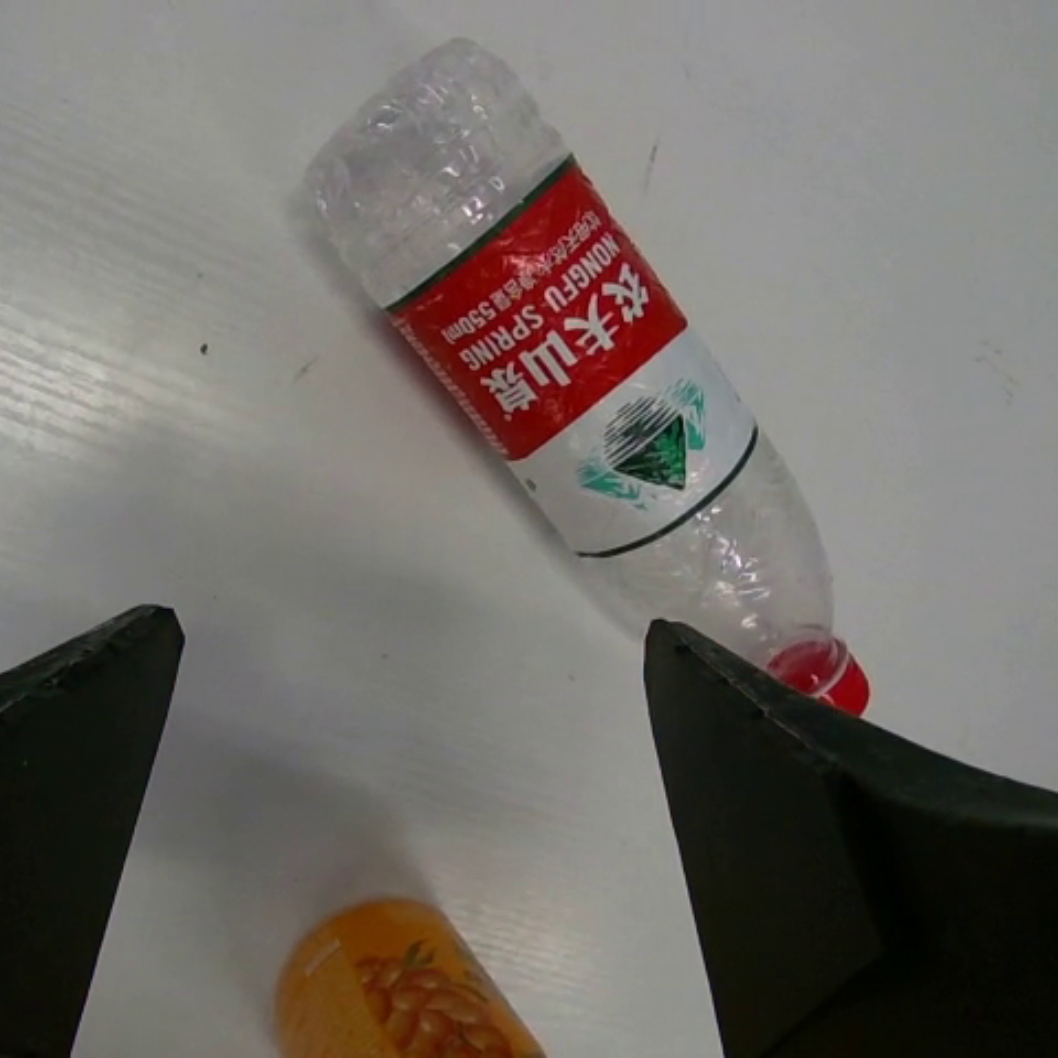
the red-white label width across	5.7 centimetres
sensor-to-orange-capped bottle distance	22.3 centimetres
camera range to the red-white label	20.4 centimetres
